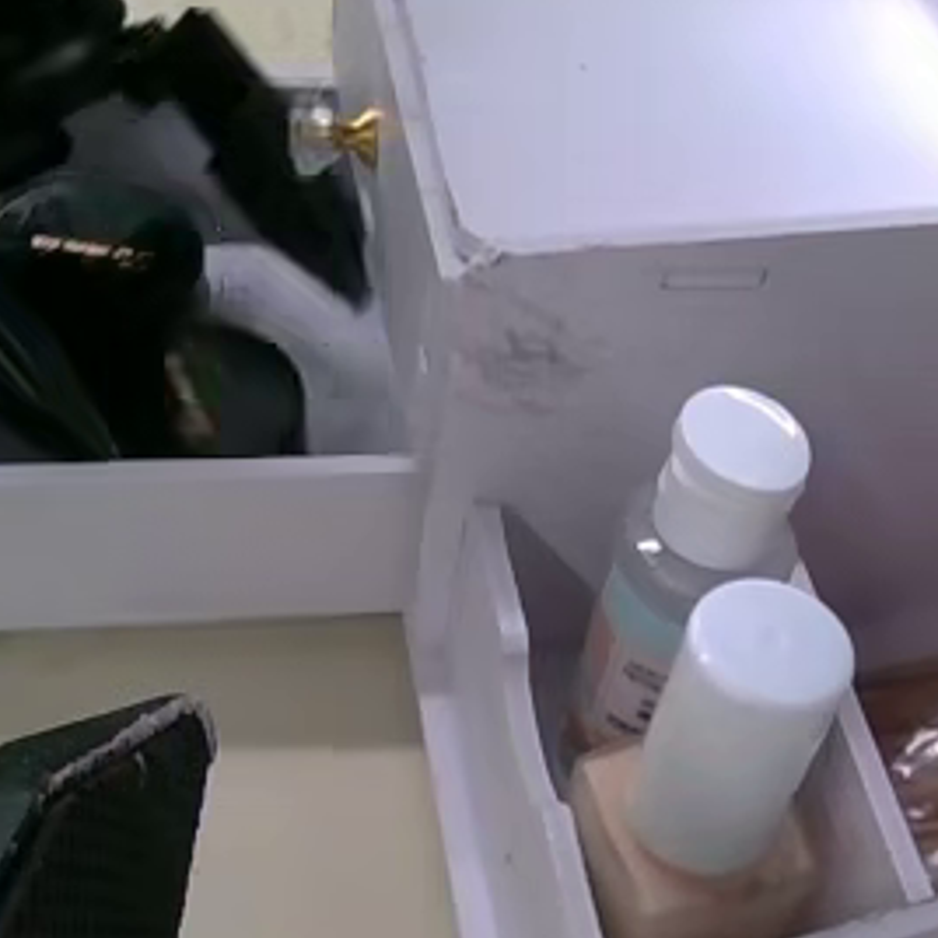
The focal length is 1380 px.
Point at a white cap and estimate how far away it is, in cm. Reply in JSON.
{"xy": [761, 673], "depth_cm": 18.8}
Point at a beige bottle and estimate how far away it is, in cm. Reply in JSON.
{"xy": [691, 834], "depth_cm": 20.7}
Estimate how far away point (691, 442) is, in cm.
21.7
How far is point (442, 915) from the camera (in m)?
0.271
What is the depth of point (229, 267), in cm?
33.0
